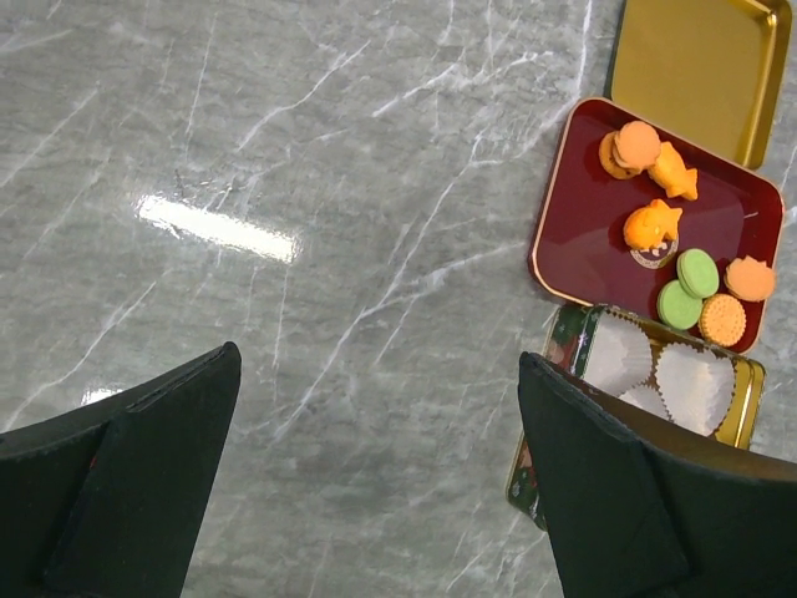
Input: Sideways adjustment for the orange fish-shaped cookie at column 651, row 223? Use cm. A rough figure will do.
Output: Right 22 centimetres
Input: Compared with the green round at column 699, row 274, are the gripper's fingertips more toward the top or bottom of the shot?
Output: Bottom
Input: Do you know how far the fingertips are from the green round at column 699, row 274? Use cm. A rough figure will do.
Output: ~39 centimetres
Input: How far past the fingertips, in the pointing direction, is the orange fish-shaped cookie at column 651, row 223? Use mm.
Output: ~230 millimetres
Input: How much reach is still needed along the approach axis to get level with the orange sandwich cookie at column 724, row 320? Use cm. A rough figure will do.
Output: ~18 centimetres
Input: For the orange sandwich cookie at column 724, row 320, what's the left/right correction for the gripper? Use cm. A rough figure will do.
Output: Right 30 centimetres
